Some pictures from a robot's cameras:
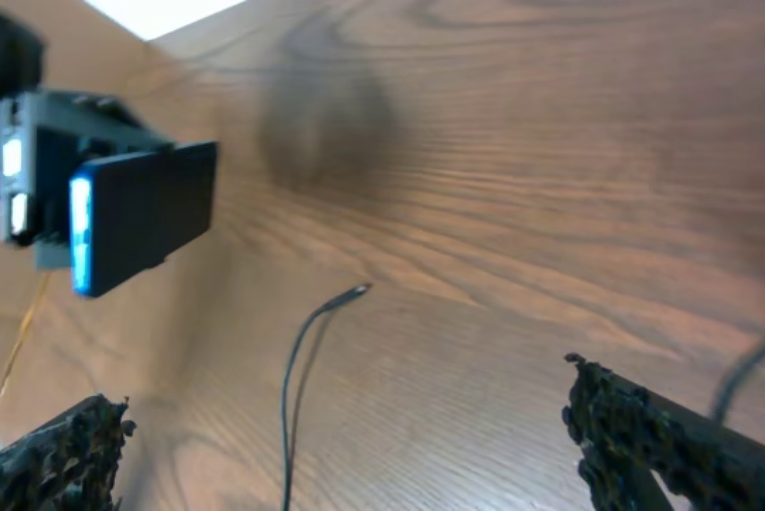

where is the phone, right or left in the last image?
Left
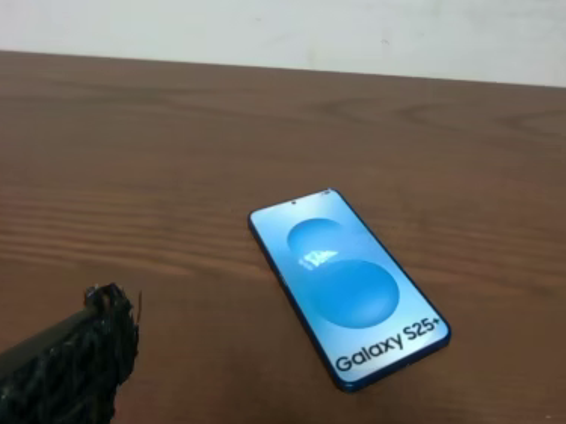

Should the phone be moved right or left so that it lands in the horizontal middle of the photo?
Left
